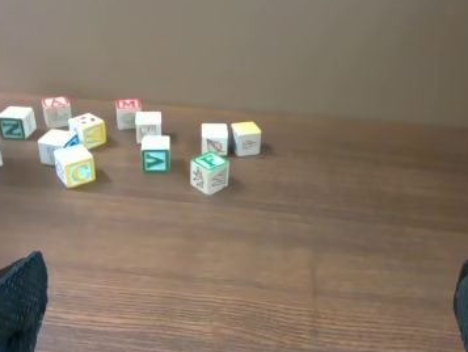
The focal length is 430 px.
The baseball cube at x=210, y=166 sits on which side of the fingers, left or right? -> Left!
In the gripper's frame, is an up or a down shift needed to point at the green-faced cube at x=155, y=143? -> Down.
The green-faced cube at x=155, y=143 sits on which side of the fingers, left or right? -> Left!
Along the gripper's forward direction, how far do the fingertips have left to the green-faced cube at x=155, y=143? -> About 346 millimetres.
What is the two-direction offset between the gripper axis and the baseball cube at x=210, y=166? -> Left 43 millimetres, then down 147 millimetres.
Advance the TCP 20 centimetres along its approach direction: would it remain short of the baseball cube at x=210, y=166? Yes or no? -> Yes
